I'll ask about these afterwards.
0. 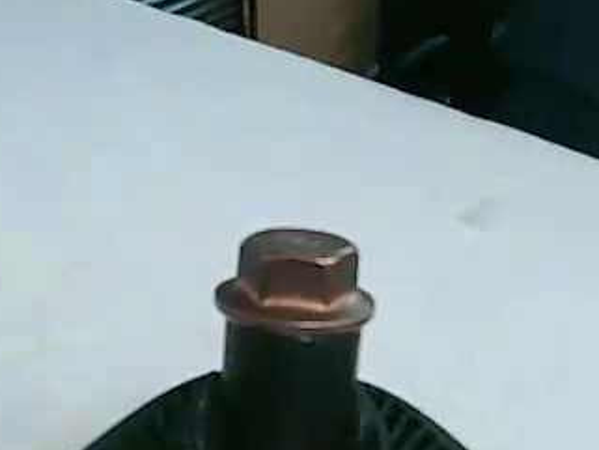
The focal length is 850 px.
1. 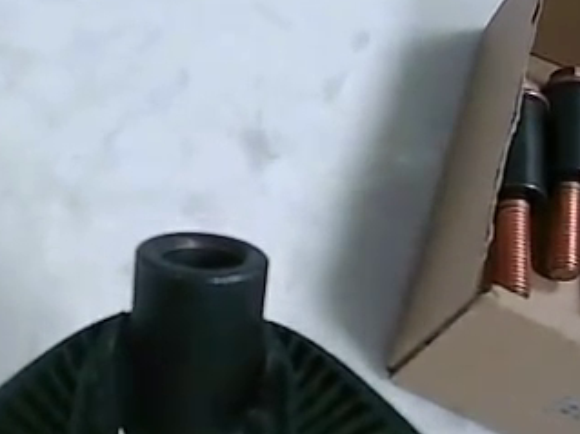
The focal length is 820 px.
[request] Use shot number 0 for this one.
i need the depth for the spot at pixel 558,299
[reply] about 342 millimetres
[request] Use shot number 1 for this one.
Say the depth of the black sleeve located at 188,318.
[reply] about 115 millimetres
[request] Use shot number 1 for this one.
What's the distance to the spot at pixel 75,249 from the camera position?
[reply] about 212 millimetres
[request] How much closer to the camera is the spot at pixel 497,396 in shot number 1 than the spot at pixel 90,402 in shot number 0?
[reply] 88 millimetres
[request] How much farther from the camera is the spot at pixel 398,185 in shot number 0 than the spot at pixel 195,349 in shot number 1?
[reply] 284 millimetres
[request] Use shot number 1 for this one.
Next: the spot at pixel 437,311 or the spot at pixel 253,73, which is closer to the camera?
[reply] the spot at pixel 437,311
